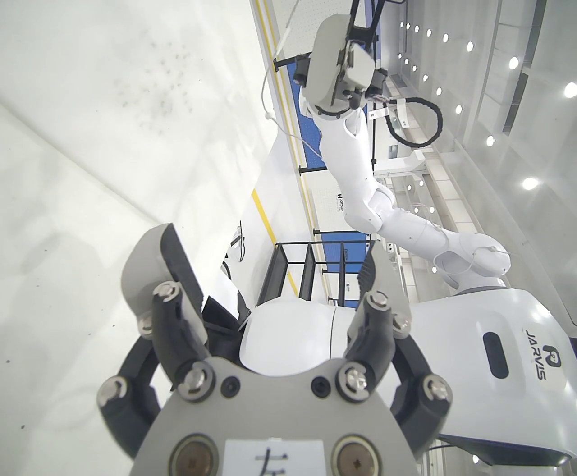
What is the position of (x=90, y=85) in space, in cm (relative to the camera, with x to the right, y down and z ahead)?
(-15.1, -12.1, 15.8)

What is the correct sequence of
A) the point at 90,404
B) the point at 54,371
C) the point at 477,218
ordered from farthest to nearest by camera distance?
the point at 477,218, the point at 90,404, the point at 54,371

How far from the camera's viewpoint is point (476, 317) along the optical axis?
36.1 centimetres

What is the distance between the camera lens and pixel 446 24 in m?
3.955

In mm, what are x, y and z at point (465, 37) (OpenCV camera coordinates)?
(3559, -3857, 3646)

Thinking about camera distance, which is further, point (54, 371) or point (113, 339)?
point (113, 339)

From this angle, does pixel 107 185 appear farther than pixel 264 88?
No

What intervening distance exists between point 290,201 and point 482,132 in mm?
4206

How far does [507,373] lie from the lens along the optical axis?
29.6cm

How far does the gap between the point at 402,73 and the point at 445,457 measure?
28.736ft

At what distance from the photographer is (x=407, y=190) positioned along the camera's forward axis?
548.8 cm

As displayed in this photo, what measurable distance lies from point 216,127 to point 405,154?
645.5 cm

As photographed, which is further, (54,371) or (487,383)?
(487,383)

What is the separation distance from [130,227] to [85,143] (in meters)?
0.076

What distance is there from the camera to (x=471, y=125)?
4.147 metres

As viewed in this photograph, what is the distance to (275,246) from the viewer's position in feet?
8.436

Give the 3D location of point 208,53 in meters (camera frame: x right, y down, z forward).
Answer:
(-0.106, -0.269, 0.302)

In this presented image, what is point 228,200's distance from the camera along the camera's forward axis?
14.58 inches

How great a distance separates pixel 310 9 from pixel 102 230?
2975 mm

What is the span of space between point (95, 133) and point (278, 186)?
2610mm

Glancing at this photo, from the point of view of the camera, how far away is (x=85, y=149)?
0.158 metres

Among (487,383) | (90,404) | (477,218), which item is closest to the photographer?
(90,404)

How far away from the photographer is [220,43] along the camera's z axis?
1.083ft
